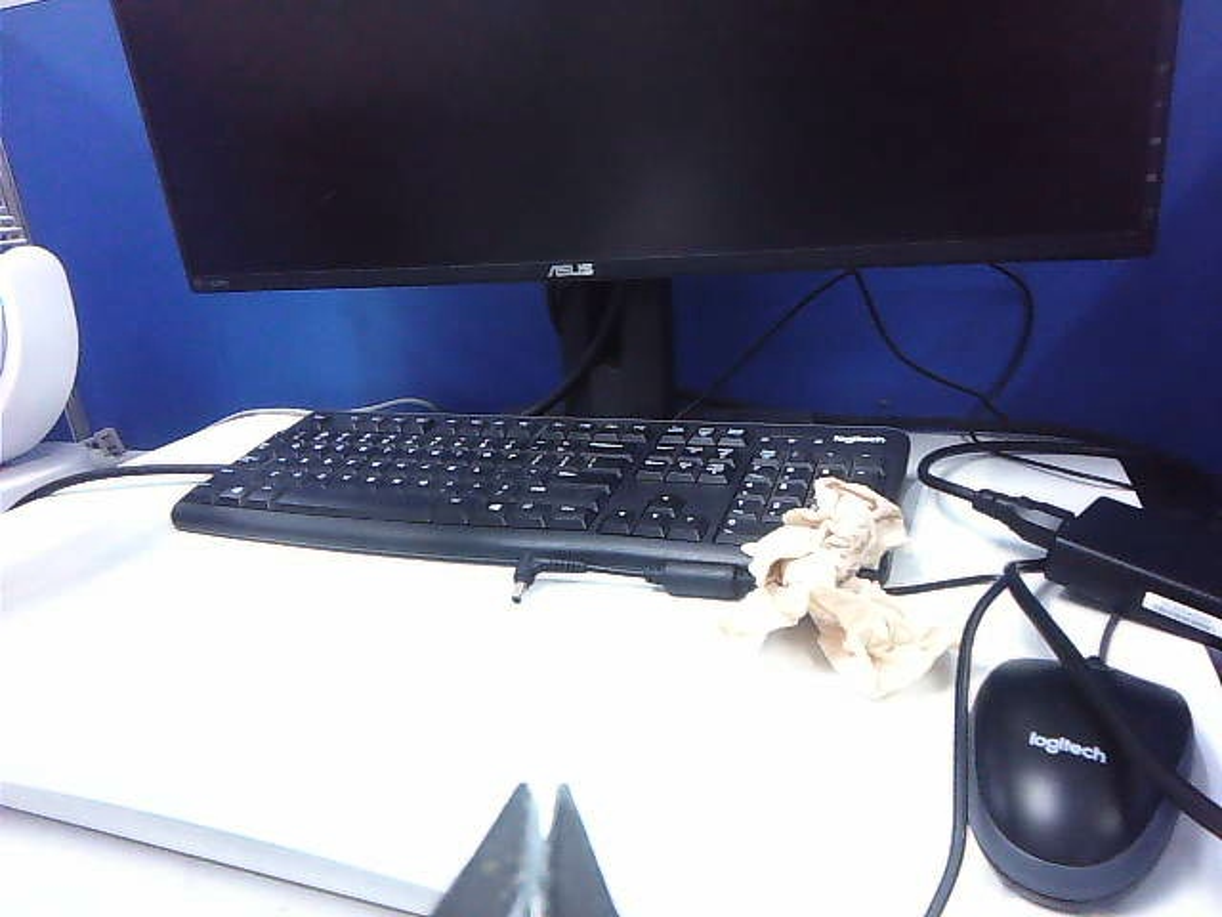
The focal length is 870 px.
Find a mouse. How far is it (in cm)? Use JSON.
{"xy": [1077, 772], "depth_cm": 24.1}
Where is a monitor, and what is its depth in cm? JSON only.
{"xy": [650, 136], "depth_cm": 47.4}
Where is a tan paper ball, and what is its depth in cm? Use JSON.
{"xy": [839, 583], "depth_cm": 36.9}
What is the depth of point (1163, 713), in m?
0.263
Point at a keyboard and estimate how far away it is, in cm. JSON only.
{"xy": [543, 491], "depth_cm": 49.4}
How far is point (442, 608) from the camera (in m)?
0.428
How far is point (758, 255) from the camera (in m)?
0.480
